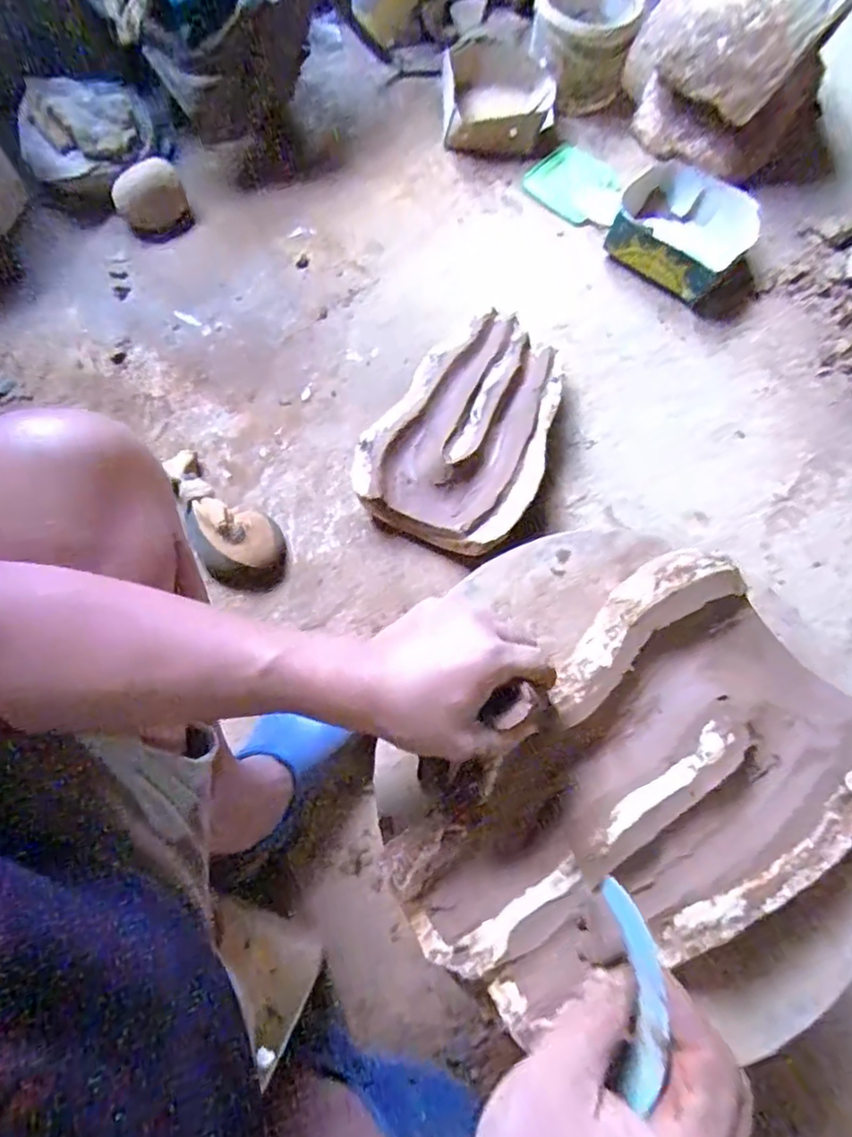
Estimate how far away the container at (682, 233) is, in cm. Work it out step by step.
Endpoints: (625, 188), (745, 261)
Real size ≈ 22.7 cm
Size in pixels = √((745 - 625)² + (261 - 188)²) = 140 px
Focal length ≈ 630 px
Distance = focal length × real size / size in pixels = 630 × 22.7 / 140 = 102.2 cm
